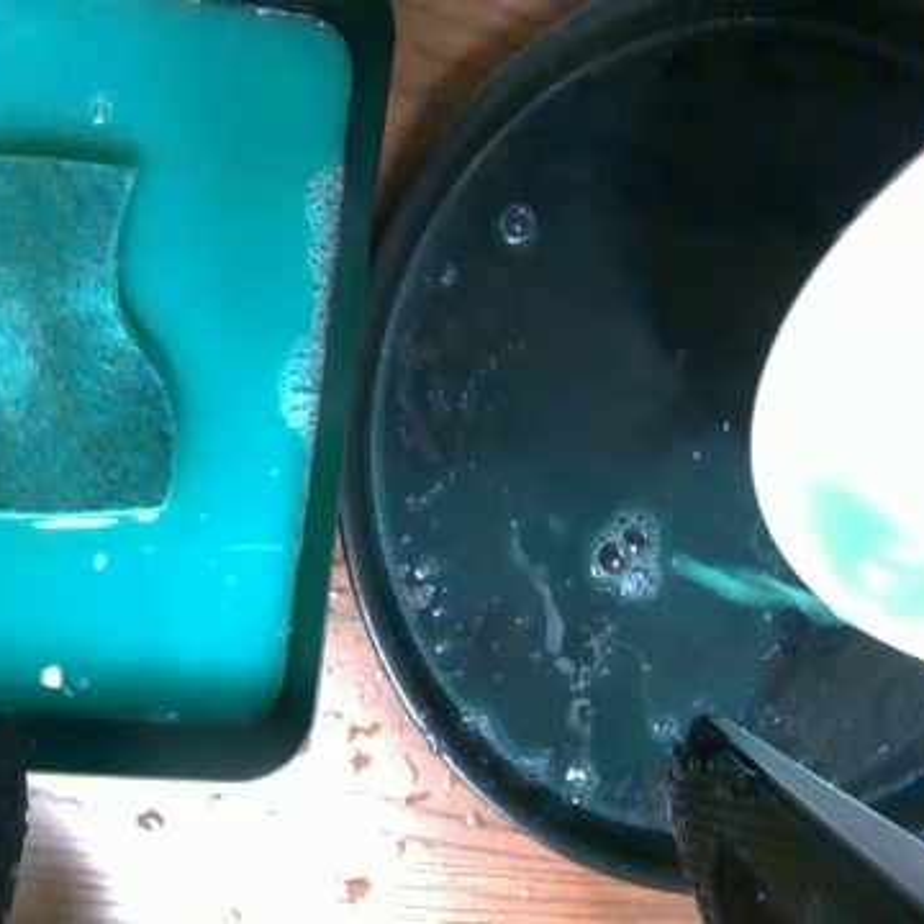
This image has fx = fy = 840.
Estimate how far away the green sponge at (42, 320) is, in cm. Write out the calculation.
True size ≈ 11.8 cm
Edges: (14, 157), (75, 511)
Size in the image = √((75 − 14)² + (511 − 157)²) = 359 px
Depth = focal length × true size ÷ size in the image = 840 × 11.8 ÷ 359 = 27.6 cm
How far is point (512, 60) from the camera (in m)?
0.298
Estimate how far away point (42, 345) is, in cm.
27.5
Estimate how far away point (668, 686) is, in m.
0.338
